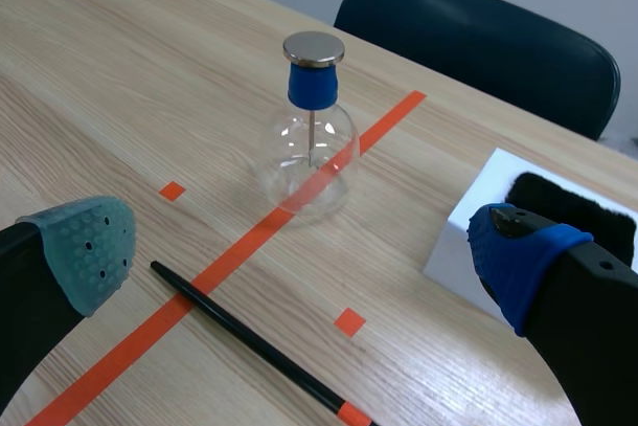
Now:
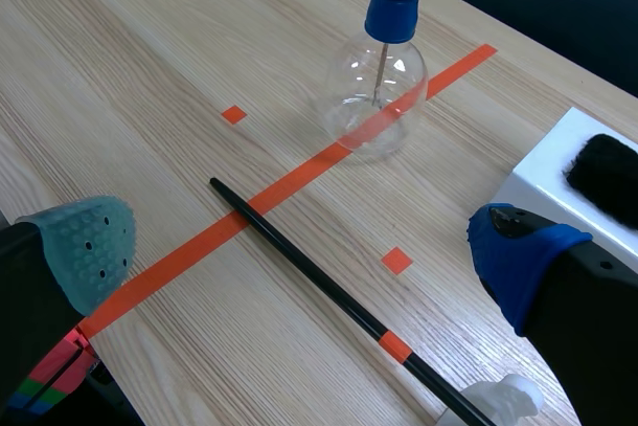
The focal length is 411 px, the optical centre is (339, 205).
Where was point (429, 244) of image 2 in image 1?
[380, 299]
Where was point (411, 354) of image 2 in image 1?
[371, 424]
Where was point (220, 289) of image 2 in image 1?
[168, 381]
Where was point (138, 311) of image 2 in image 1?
[78, 421]
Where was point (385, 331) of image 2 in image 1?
[342, 402]
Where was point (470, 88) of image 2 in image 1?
[404, 135]
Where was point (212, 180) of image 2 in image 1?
[153, 264]
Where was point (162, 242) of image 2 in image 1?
[103, 338]
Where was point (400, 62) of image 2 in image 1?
[328, 125]
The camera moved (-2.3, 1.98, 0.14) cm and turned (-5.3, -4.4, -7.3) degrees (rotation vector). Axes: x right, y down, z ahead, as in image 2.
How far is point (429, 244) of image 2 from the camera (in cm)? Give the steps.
Same point in image 1: (380, 299)
Lens distortion: small
Corrected for the turn = (380, 299) rotated by (5.3, 4.4, 7.3) degrees = (401, 267)
Shift in x = 401 - 429 = -28 px
Pixels from centre = 401 - 339 = 62 px
Depth = (focal length * move right - pixels from centre * move ahead) / shift = (411 * (-2.3) - 62 * 0.14) / (-28) = (-945.3 - 8.68) / (-28) = -953.98 / (-28) = 34.1 cm
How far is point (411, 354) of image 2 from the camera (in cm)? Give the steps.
Same point in image 1: (371, 424)
Lens distortion: small
Corrected for the turn = (371, 424) rotated by (5.3, 4.4, 7.3) degrees = (376, 383)
Shift in x = 376 - 411 = -35 px
Pixels from centre = 376 - 339 = 37 px
Depth = (focal length * move right - pixels from centre * move ahead) / shift = (411 * (-2.3) - 37 * 0.14) / (-35) = (-945.3 - 5.18) / (-35) = -950.48 / (-35) = 27.2 cm
